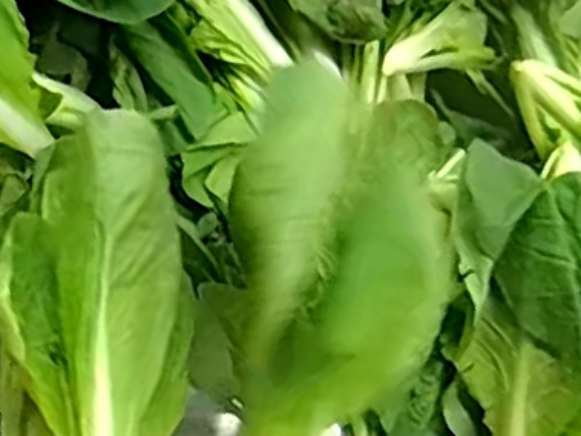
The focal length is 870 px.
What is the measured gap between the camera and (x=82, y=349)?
32.1cm

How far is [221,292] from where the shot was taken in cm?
38.8

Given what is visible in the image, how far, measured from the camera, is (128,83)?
1.497ft

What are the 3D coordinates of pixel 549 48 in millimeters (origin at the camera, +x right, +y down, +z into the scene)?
(135, -90, 498)

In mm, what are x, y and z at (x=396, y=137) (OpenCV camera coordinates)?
(52, -41, 462)

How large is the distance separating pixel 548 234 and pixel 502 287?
3.3 centimetres

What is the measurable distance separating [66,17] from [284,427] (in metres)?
0.264

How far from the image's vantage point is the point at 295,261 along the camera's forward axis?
0.315m

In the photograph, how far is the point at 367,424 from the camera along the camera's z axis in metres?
0.450

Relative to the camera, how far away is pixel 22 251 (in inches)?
13.33

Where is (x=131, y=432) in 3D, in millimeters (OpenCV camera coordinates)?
(-64, 85, 339)

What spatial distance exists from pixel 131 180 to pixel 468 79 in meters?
0.227

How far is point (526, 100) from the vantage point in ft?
1.564

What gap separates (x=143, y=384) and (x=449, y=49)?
0.802 feet

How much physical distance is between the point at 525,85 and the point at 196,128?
0.169 m

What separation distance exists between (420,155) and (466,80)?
67mm

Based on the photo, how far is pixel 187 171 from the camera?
445 mm

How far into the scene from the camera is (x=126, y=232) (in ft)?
1.180
